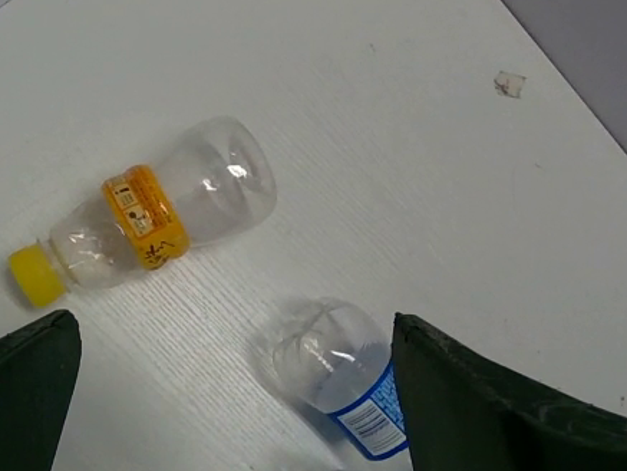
Imagine sliding the yellow-labelled bottle @ (211, 191) to where the small white scrap @ (508, 84) is: how far left/right, up/down and forward/back does it go, by the camera's axes? A rough figure will do.
right: 226 millimeters / up: 103 millimeters / forward: 136 millimeters

Keeping the blue-capped bottle @ (332, 353) where it is, which way must the yellow-labelled bottle @ (211, 191) be moved to reach it, right or left?
right

Is the yellow-labelled bottle @ (211, 191) more than 30 millimeters wide? Answer yes or no.
yes

Which way does the blue-capped bottle @ (332, 353) have to go in the picture to reach the yellow-labelled bottle @ (211, 191)? Up or down?
up

